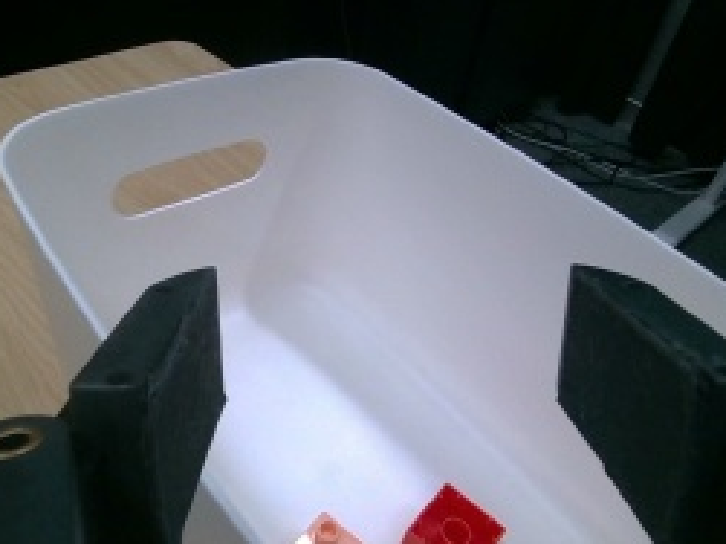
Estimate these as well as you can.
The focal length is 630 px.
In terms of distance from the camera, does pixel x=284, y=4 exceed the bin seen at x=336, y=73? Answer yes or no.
yes
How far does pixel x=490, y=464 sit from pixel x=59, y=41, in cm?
112.8 centimeters
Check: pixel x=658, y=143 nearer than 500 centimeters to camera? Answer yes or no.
yes
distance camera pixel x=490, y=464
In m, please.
0.317 meters
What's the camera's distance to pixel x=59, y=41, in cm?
111.2 centimeters
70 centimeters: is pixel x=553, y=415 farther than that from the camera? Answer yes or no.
no
